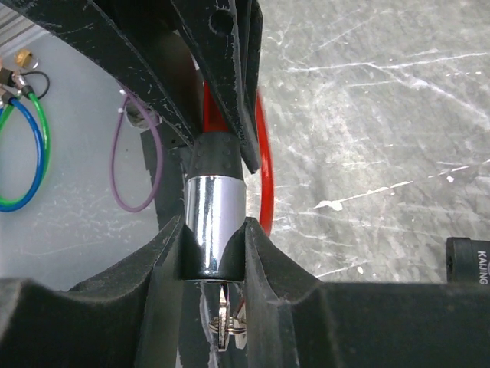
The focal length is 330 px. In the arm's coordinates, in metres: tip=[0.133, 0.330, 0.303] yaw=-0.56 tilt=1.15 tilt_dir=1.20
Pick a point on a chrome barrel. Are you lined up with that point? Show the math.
Chrome barrel: at (211, 222)
Going straight down, the gripper lands at: (316, 249)
Gap right in the image ≈ 0.010 m (measured in the arm's xy plane; from this camera angle, the point appears left of the landing spot)
Gap up in the image ≈ -0.002 m
Image right, in the arm's axes = (cos(yaw), sin(yaw)) = (cos(-0.56), sin(-0.56)) = (0.847, -0.531)
Image up, in the arm's axes = (-sin(yaw), cos(yaw)) = (0.531, 0.847)
Move = gap right × image right + gap up × image up = 0.010 × (0.847, -0.531) + (-0.002) × (0.531, 0.847) = (0.007, -0.007) m
Goal = tip + move = (0.133, 0.330) + (0.007, -0.007) = (0.140, 0.323) m
Distance to move = √(0.007² + (-0.007)²) = 0.010 m
Lined up (within 0.02 m)? 0.010 < 0.02, so yes
